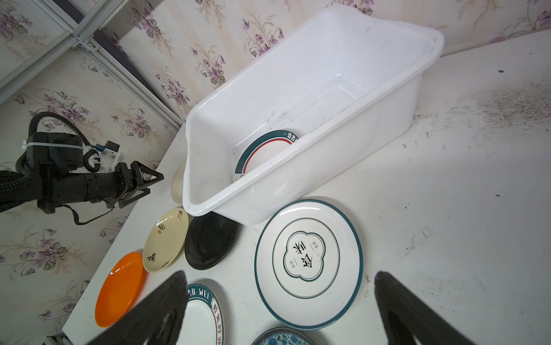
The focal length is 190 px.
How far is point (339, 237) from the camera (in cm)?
31.6
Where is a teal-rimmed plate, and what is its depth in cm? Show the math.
Location: (308, 259)
Opposite edges: (254, 264), (362, 264)
Apparent span = 362 − 254 = 108 px
Physical span ≈ 17.7 cm
Depth = focal length × physical span / apparent span = 190 × 17.7 / 108 = 31.1 cm
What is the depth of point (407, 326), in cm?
6.4
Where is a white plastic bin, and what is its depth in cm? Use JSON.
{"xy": [331, 86], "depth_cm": 50.8}
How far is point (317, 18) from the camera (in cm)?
43.2
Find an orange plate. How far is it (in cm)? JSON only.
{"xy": [121, 288], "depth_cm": 48.2}
